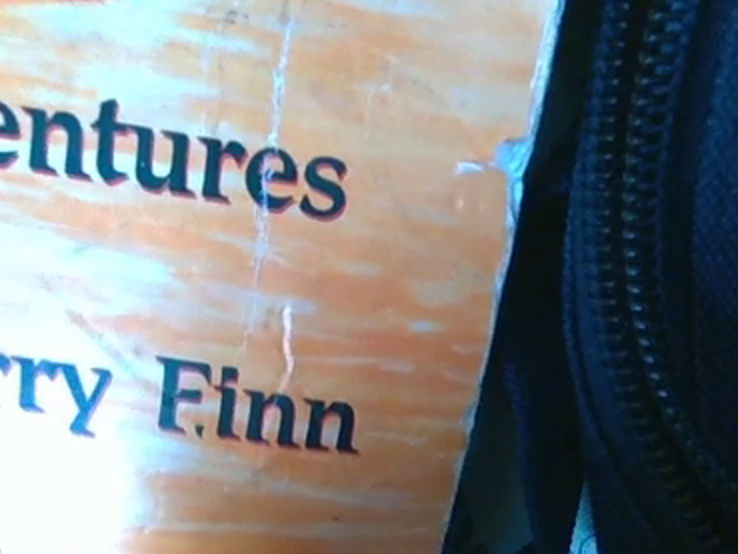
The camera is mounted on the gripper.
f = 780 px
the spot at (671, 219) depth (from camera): 7.7cm.
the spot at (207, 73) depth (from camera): 7.5cm.
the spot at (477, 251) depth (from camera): 8.0cm.
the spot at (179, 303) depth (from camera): 8.1cm.
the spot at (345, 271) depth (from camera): 8.0cm.
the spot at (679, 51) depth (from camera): 7.4cm.
